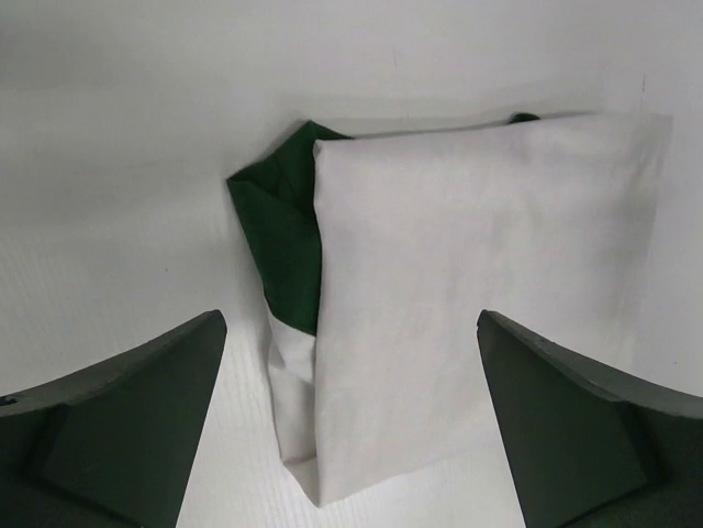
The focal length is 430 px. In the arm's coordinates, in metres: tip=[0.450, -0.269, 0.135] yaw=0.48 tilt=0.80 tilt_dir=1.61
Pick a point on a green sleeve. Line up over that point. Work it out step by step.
Green sleeve: at (280, 237)
Spot straight below the gripper: (280, 277)
Error right in the picture: about 0.001 m
Error up in the picture: about 0.021 m
Picture right, in the arm's axes = (cos(yaw), sin(yaw)) = (cos(0.48), sin(0.48)) = (0.887, 0.462)
Picture up, in the arm's axes = (-sin(yaw), cos(yaw)) = (-0.462, 0.887)
Move = error right * picture right + error up * picture up = 0.001 * (0.887, 0.462) + 0.021 * (-0.462, 0.887) = (-0.009, 0.019) m
New position = tip + move = (0.450, -0.269) + (-0.009, 0.019) = (0.441, -0.250) m
Distance to move = sqrt((-0.009)^2 + 0.019^2) = 0.021 m
Already lined up (within 0.02 m)? 0.021 >= 0.02, so no
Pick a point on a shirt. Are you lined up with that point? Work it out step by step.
Shirt: at (472, 297)
Spot straight below the gripper: (280, 277)
Error right in the picture: about 0.136 m
Error up in the picture: about -0.028 m
Picture right, in the arm's axes = (cos(yaw), sin(yaw)) = (cos(0.48), sin(0.48)) = (0.887, 0.462)
Picture up, in the arm's axes = (-sin(yaw), cos(yaw)) = (-0.462, 0.887)
Move = error right * picture right + error up * picture up = 0.136 * (0.887, 0.462) + (-0.028) * (-0.462, 0.887) = (0.134, 0.038) m
New position = tip + move = (0.450, -0.269) + (0.134, 0.038) = (0.584, -0.231) m
Distance to move = sqrt(0.134^2 + 0.038^2) = 0.139 m
Lined up (within 0.02 m)? 0.139 >= 0.02, so no
